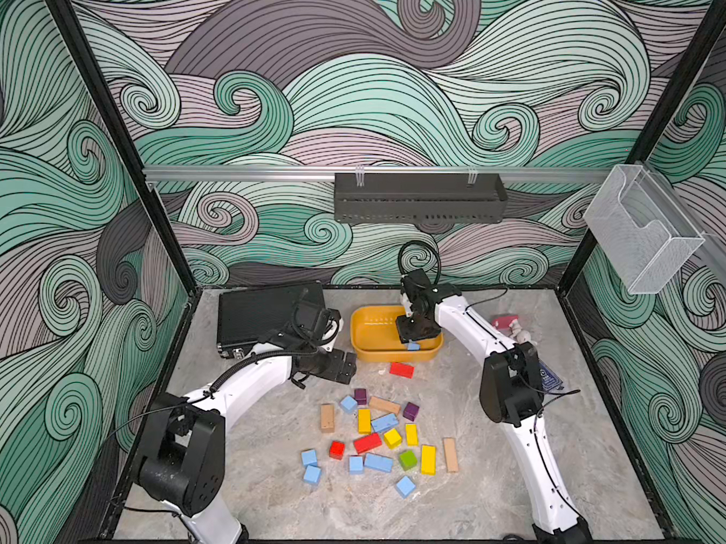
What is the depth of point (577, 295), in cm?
121.8
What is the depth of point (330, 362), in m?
0.817
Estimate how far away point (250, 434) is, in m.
0.924
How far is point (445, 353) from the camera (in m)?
1.078
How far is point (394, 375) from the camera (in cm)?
103.8
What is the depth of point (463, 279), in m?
1.262
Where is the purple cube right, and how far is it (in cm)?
(411, 410), 94.7 cm
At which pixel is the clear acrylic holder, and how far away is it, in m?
(642, 229), 0.802 m
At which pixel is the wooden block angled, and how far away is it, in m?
(375, 402), 0.976 m
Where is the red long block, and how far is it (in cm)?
(371, 441), 91.1 cm
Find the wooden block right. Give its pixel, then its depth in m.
(451, 449), 0.891 m
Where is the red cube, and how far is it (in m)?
(336, 449), 0.883 m
